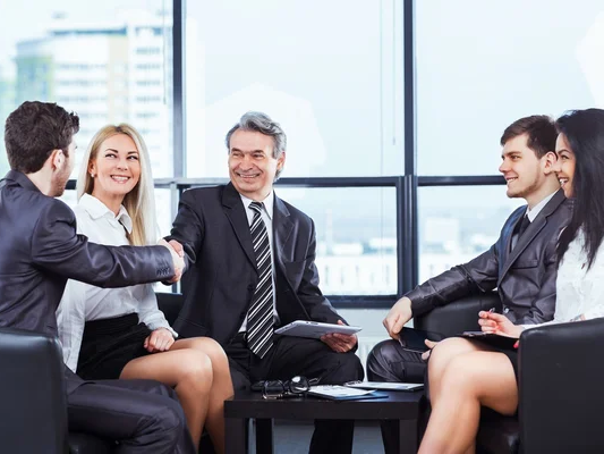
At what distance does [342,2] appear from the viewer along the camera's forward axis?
17.5ft

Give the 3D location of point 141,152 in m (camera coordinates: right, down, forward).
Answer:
(-0.61, -0.28, 3.45)

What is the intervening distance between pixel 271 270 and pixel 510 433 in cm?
148

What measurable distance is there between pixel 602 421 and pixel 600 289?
47 centimetres

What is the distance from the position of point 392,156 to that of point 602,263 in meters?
2.55

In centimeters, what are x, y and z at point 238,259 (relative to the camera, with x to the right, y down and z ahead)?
(-27, 14, 383)

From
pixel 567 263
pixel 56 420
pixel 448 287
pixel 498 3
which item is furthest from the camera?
pixel 498 3

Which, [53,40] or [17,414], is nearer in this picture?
[17,414]

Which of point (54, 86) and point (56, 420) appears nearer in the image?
point (56, 420)

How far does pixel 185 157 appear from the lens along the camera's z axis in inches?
214

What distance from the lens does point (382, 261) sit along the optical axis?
17.6ft

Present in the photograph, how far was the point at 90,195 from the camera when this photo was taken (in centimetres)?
336

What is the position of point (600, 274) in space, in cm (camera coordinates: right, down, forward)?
(95, 15, 286)

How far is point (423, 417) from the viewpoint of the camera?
10.0 ft

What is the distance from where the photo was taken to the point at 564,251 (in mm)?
3065

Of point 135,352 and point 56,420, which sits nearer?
point 56,420

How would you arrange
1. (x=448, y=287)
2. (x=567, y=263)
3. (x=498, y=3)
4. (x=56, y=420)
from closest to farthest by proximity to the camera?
(x=56, y=420), (x=567, y=263), (x=448, y=287), (x=498, y=3)

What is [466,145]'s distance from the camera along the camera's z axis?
5.29 metres

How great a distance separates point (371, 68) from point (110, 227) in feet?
8.13

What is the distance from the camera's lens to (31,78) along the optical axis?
559cm

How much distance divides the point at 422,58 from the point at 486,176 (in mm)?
789

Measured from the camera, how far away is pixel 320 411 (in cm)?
278

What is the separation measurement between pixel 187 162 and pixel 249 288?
185 centimetres
